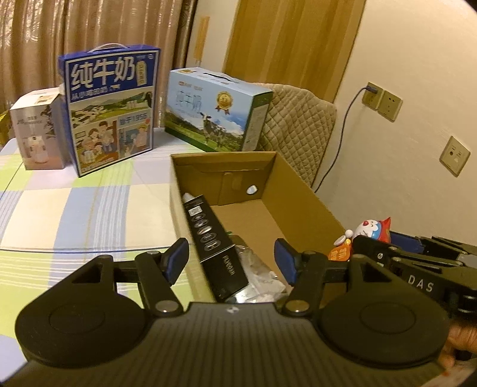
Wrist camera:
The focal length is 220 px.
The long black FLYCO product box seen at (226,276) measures thirty-eight millimetres across.
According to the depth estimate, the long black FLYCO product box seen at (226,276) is two hundred thirty-eight millimetres from the camera.
